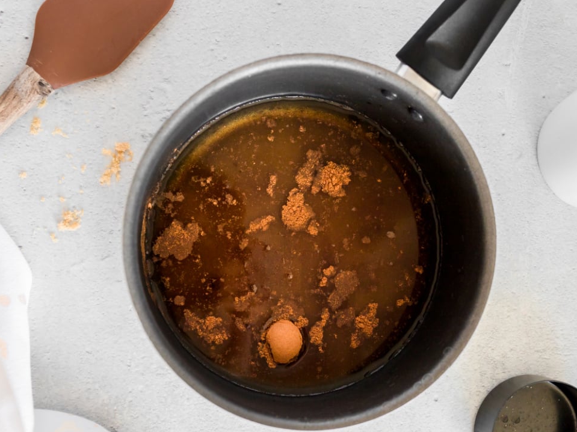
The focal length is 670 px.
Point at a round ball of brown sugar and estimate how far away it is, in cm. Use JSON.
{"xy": [284, 341], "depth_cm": 34.4}
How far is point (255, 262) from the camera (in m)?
0.345
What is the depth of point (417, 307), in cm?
35.8
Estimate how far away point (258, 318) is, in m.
0.345
